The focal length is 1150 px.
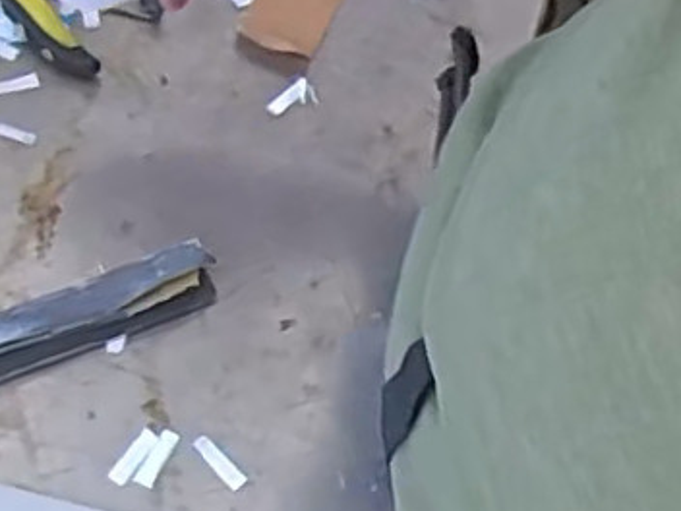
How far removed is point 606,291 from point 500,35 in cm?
33.7

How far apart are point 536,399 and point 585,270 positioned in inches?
1.40

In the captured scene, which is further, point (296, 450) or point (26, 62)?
point (26, 62)

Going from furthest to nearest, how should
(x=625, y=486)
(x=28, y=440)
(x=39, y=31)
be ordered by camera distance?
(x=39, y=31) > (x=28, y=440) > (x=625, y=486)

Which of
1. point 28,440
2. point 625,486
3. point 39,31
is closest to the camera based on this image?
point 625,486

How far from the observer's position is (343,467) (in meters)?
0.460

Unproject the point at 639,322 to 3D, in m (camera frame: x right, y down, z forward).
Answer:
(0.066, 0.015, 0.269)

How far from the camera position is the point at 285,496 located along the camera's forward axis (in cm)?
45.0

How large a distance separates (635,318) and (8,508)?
0.848ft

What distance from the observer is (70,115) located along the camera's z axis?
51.5cm

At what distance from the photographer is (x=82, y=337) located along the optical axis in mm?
450

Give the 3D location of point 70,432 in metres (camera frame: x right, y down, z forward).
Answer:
(-0.106, 0.070, 0.445)

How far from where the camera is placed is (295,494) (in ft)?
1.480

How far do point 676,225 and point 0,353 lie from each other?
27.6 cm

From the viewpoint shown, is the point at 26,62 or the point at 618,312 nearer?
the point at 618,312

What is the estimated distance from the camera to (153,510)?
437mm

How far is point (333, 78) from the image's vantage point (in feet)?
1.810

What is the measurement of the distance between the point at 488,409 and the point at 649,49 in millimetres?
100

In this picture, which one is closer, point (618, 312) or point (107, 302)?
point (618, 312)

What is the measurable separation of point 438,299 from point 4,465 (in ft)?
0.616

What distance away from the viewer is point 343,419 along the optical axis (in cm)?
47.3

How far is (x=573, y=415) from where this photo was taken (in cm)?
28.4

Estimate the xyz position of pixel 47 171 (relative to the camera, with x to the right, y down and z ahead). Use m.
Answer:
(-0.130, -0.037, 0.501)
